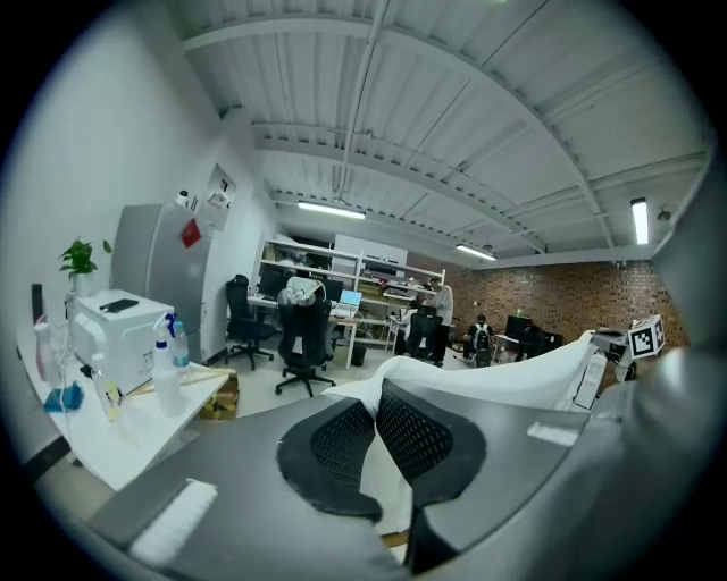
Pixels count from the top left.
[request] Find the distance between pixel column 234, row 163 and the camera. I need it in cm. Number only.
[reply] 129.1
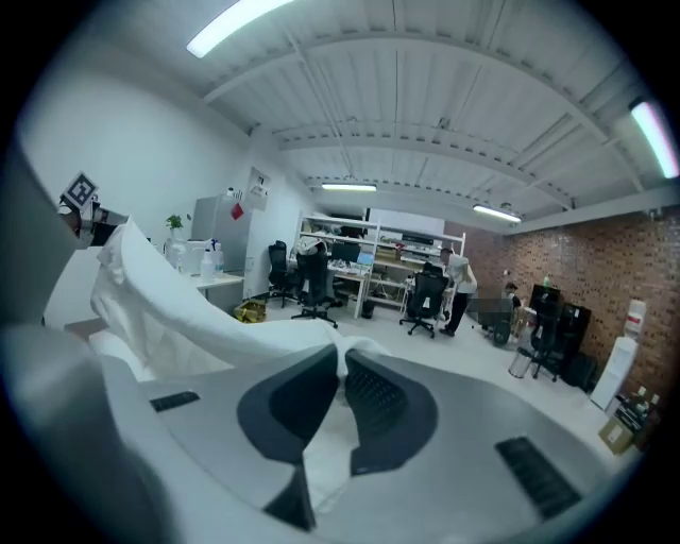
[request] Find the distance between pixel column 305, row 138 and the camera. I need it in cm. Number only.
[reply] 215.9
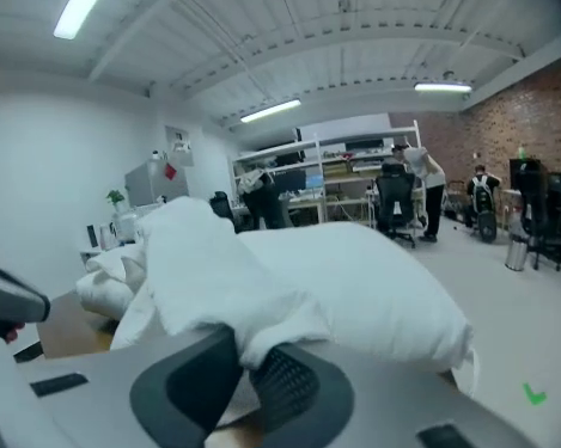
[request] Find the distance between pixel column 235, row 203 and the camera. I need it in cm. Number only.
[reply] 371.1
